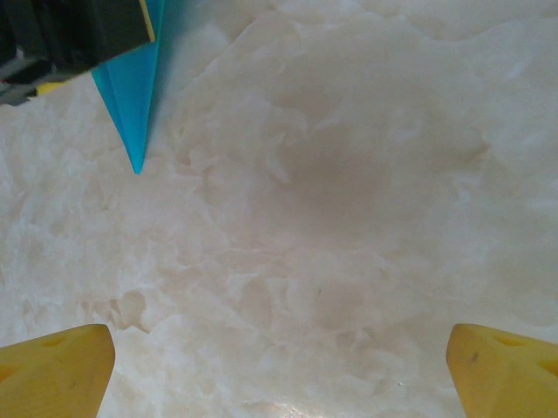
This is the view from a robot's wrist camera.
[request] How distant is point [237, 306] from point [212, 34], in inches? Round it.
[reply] ~6 in
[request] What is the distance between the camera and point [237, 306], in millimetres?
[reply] ~183 mm
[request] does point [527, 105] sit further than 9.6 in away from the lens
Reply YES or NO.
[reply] NO
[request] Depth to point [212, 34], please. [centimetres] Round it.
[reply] ~20 cm
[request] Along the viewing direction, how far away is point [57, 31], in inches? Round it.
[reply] ~6 in
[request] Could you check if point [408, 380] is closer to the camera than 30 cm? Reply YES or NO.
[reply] YES
